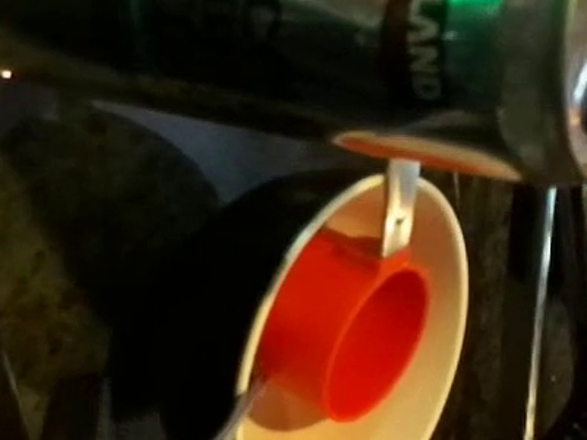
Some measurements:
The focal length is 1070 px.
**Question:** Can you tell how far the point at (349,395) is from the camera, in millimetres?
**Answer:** approx. 325 mm

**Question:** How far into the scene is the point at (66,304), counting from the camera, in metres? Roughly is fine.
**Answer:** approx. 0.30 m

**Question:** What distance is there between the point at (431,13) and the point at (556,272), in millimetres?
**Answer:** approx. 344 mm

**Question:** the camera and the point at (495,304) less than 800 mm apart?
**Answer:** yep

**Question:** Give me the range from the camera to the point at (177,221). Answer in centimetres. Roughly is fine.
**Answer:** approx. 33 cm

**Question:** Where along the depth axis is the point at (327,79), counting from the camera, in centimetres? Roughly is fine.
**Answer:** approx. 18 cm

